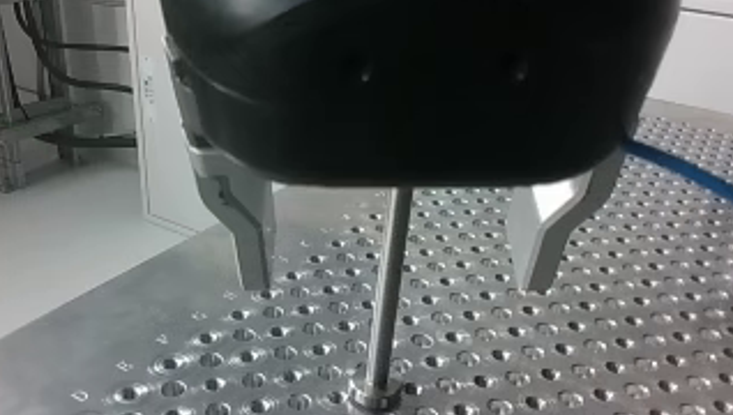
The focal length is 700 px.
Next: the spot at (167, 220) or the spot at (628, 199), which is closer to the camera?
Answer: the spot at (628, 199)
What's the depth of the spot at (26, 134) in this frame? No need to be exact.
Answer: 185 cm
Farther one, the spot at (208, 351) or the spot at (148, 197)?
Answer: the spot at (148, 197)
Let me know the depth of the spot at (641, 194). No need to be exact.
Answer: 45 cm
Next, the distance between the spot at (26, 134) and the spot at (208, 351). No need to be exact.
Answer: 181 cm
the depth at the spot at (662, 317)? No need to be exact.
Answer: 32 cm
